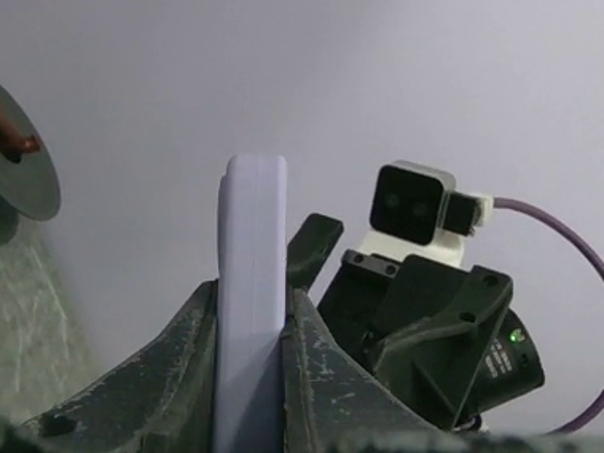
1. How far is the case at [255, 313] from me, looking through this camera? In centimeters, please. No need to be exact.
12 cm from the camera.
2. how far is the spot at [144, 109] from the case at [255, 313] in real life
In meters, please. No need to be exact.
Approximately 0.88 m.
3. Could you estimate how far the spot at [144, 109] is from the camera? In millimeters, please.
About 948 mm from the camera.
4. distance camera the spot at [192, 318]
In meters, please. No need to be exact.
Looks like 0.12 m.
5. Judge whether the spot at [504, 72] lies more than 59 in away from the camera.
No
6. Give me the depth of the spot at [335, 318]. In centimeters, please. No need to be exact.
Its depth is about 38 cm.
